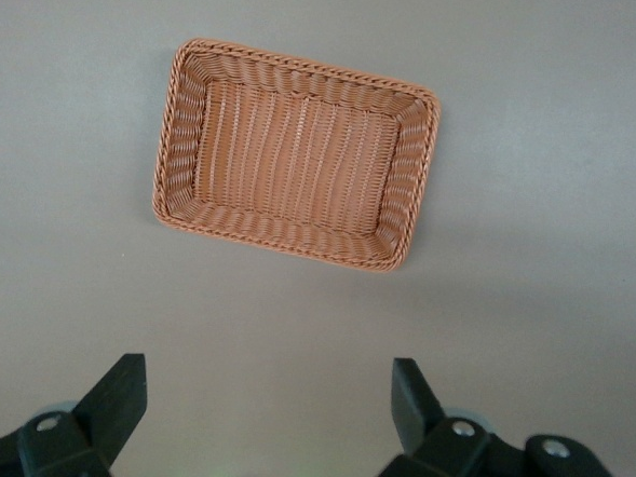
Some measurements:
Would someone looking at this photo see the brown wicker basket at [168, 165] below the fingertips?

No.

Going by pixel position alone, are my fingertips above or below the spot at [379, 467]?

Above.

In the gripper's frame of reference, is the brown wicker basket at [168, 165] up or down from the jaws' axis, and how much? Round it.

Up: 4 inches.

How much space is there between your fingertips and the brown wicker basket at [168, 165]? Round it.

17 inches.

